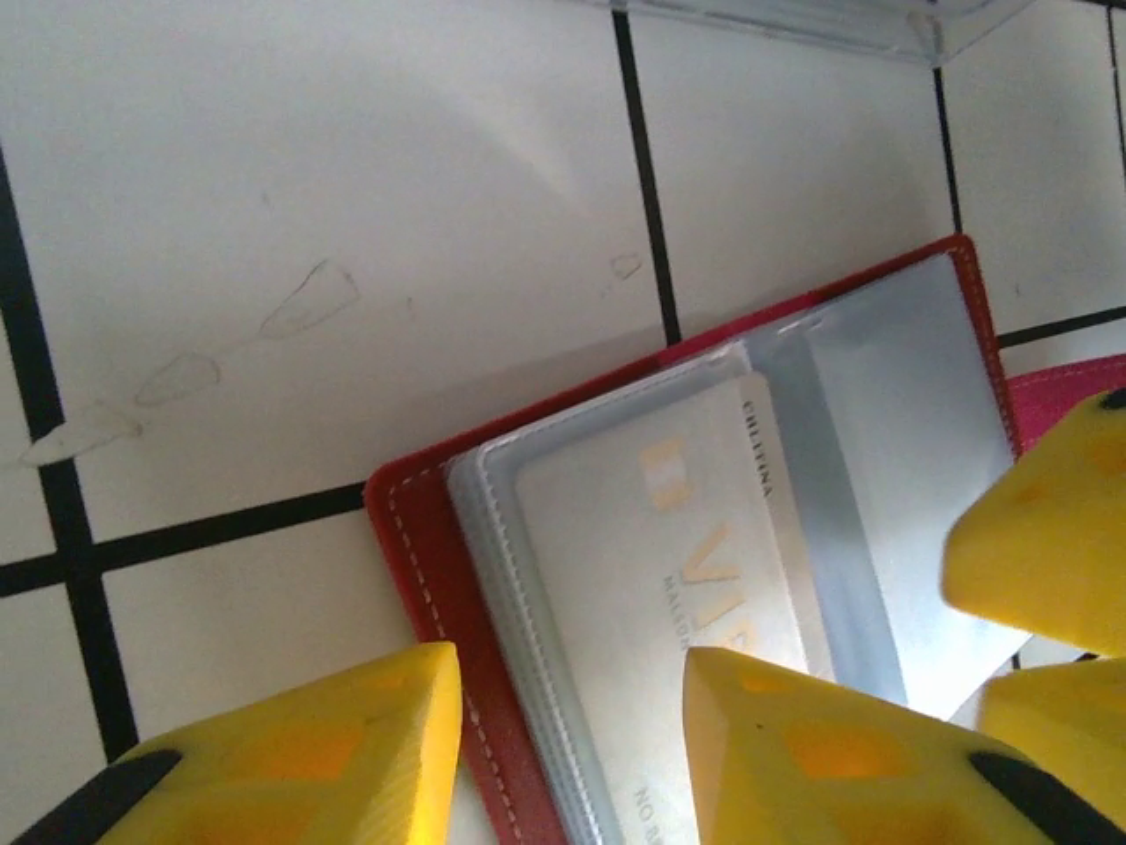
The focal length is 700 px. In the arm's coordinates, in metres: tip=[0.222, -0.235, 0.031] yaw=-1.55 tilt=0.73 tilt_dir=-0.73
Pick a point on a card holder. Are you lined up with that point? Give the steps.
Card holder: pixel (414, 529)
Where the gripper would land if lowered vertically: (523, 655)
Error right in the image ≈ -0.015 m
Error up in the image ≈ 0.019 m
Image right, in the arm's axes = (cos(yaw), sin(yaw)) = (cos(-1.55), sin(-1.55)) = (0.021, -1.000)
Image up, in the arm's axes = (-sin(yaw), cos(yaw)) = (1.000, 0.021)
Move = error right × image right + error up × image up = -0.015 × (0.021, -1.000) + 0.019 × (1.000, 0.021) = (0.019, 0.015) m
Goal = tip + move = (0.222, -0.235) + (0.019, 0.015) = (0.241, -0.220) m
Length of the move = √(0.019² + 0.015²) = 0.024 m
Lined up (within 0.02 m)? 0.024 ≥ 0.02, so no
